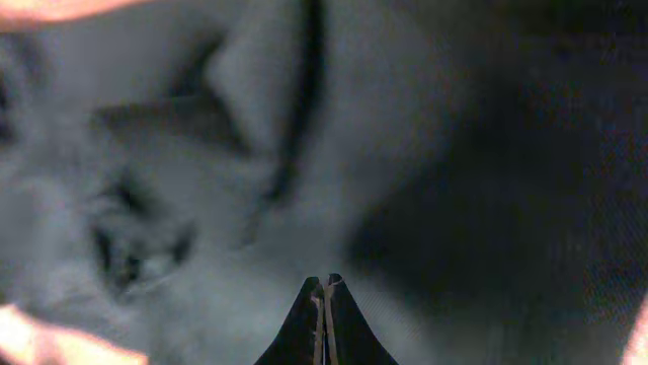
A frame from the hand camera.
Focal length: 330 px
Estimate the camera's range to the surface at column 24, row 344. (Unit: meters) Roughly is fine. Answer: approx. 0.36 m
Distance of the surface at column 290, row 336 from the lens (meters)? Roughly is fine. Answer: approx. 0.06 m
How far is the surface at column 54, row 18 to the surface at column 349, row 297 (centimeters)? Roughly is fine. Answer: approx. 22 cm
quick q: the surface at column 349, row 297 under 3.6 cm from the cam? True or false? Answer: false
